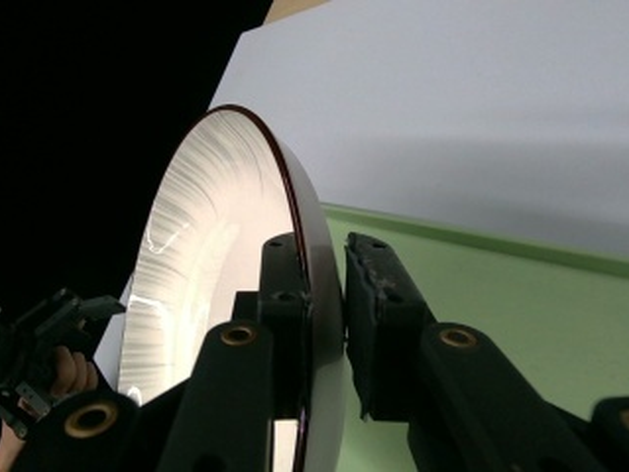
Q1. In terms of distance from the camera, by what margin does the surface at [555, 34] exceed the surface at [401, 321]?
A: 9.0 cm
B: 19.5 cm
A1. B: 19.5 cm

Q2. Camera-to-surface at [502, 118] range?
A: 57.8 cm
B: 27.0 cm
A2. B: 27.0 cm

Q3. distance from camera to the plate at [199, 244]?
A: 10.9 cm
B: 33.0 cm
C: 19.0 cm
D: 57.3 cm
A3. C: 19.0 cm

Q4. Judging by depth only, is the surface at [510, 262] nearer to the viewer than the surface at [604, 294]?
A: No
B: Yes
A4. A: No

Q5. How far away does the surface at [329, 205] sit from the point where this was shot?
A: 102.7 cm
B: 58.9 cm
C: 33.8 cm
A5. C: 33.8 cm

